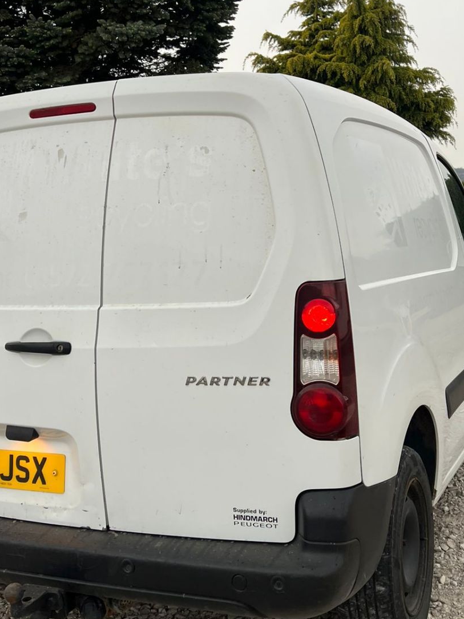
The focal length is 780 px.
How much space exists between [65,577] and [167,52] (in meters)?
14.1

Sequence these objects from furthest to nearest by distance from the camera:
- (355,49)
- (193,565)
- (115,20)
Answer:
(355,49)
(115,20)
(193,565)

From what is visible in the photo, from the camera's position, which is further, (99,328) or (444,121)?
(444,121)

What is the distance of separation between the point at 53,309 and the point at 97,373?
0.25 m

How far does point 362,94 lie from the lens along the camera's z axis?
1032 inches

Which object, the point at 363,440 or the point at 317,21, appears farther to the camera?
the point at 317,21

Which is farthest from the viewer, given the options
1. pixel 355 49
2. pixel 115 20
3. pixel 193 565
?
pixel 355 49

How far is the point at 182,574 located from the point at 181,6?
13.9 m

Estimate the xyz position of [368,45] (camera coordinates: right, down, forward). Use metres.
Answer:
(4.80, -9.28, 26.87)

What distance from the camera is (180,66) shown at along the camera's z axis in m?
15.5

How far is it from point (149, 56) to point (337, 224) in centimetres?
1360

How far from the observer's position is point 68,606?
8.10ft

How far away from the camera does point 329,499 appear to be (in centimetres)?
216

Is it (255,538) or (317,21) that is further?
(317,21)

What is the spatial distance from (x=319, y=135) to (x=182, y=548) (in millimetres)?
1250

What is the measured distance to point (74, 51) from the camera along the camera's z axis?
14003 millimetres

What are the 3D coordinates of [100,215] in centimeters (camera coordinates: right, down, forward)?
(-39, -28, 236)

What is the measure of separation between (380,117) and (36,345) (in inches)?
60.4

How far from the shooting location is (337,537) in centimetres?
215

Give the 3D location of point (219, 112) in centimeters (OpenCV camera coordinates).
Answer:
(-4, -58, 226)

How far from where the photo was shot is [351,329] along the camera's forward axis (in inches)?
85.2

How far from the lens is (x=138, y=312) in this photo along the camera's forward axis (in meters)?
2.28

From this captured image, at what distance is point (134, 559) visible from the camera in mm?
2241
